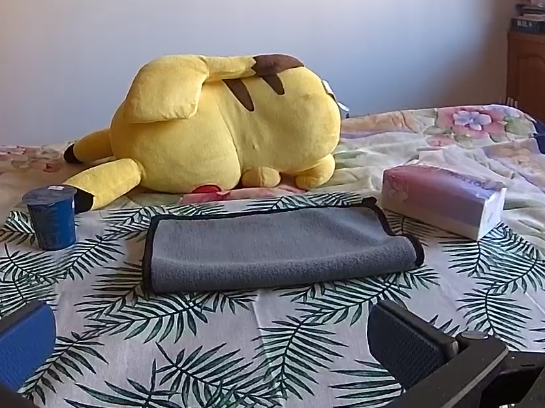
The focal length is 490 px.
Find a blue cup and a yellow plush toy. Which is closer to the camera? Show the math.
Blue cup: at (52, 221), depth ~ 55.3 cm
Yellow plush toy: at (224, 133), depth ~ 76.1 cm
Compare the depths: 55.3 < 76.1
Closer: blue cup
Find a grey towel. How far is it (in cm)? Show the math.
Position in the image: (276, 250)
Edge pixels: (142, 259), (412, 236)
Size in the image = sqrt((412 - 142)**2 + (259 - 236)**2) = 271 px
Actual size ~ 28.5 cm
Distance from the camera = focal length * actual size / size in the image = 490 * 28.5 / 271 = 51.5 cm
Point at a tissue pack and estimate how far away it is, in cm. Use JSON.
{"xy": [446, 201], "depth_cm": 55.3}
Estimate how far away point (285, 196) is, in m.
0.753
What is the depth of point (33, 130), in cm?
179.0
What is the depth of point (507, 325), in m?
0.373
